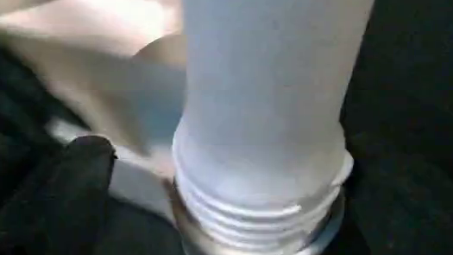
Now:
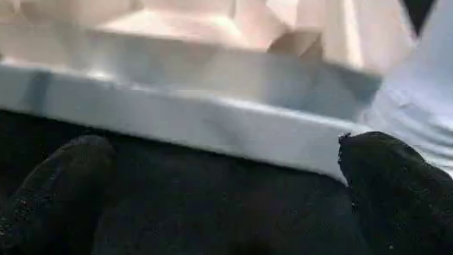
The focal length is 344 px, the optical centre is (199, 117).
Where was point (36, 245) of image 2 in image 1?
on the gripper
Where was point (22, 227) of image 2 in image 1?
on the gripper
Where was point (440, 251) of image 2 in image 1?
on the gripper
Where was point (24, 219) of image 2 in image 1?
on the gripper
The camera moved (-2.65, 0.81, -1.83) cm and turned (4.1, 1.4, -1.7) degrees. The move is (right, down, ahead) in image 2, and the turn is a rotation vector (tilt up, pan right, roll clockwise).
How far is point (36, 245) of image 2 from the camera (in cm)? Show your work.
Same point in image 1: it moves with the camera, so can't triangulate
Depth ~ 6.2 cm
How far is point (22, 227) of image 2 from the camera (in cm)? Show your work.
Same point in image 1: it moves with the camera, so can't triangulate
Depth ~ 6.3 cm
